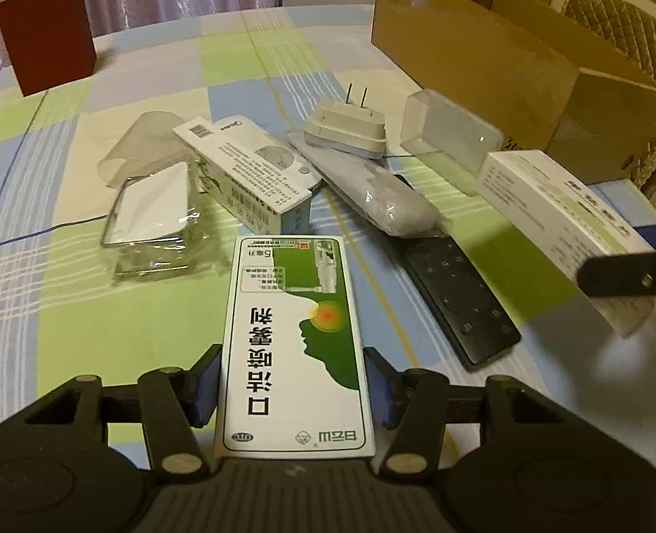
<question>Could you estimate how much farther the checked-cloth counter at (46, 323) is from the camera than the green-and-white rectangular carton at (296, 344)? No need to be exact. Answer in a sentence.</question>
<answer>Along the depth axis, the checked-cloth counter at (46, 323) lies beyond the green-and-white rectangular carton at (296, 344) by 50 millimeters.</answer>
<question>Looking from the camera, how much further away is point (301, 12) than point (127, 371)? No need to be exact. Answer in a sentence.</question>
<answer>Seen from the camera, point (301, 12) lies further off than point (127, 371) by about 365 millimeters.</answer>
<question>distance from the checked-cloth counter at (46, 323) to point (560, 306)? No need to be exact. Answer in a sentence.</question>
<answer>The checked-cloth counter at (46, 323) and point (560, 306) sit about 349 millimeters from each other.</answer>
<question>When you look at this photo, can you tell me which of the two, point (560, 306) or point (556, 385), is positioned farther away from the camera that took it? Answer in a sentence.</question>
<answer>Between point (560, 306) and point (556, 385), the more distant from the lens is point (560, 306).</answer>
<question>From where this photo was taken, how far away is point (132, 183)? No need to be exact. Answer in a sentence.</question>
<answer>The distance between the camera and point (132, 183) comes out to 234 millimeters.</answer>
<question>How far from the camera would you say point (116, 7) is? No need to be exact. Answer in a sentence.</question>
<answer>The distance between the camera and point (116, 7) comes out to 1013 millimeters.</answer>
<question>What distance is point (149, 194) from the camera at? No need to be exact. Answer in a sentence.</question>
<answer>As far as I can tell, point (149, 194) is 220 millimeters from the camera.</answer>
